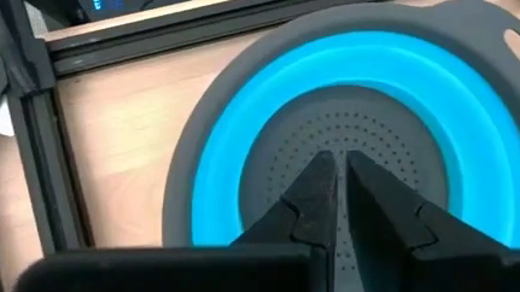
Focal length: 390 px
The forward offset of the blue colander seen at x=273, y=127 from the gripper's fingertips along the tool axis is 5 inches.
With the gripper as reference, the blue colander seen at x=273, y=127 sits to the left.
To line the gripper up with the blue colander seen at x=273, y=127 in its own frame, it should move 1 inch to the left and 2 inches down.
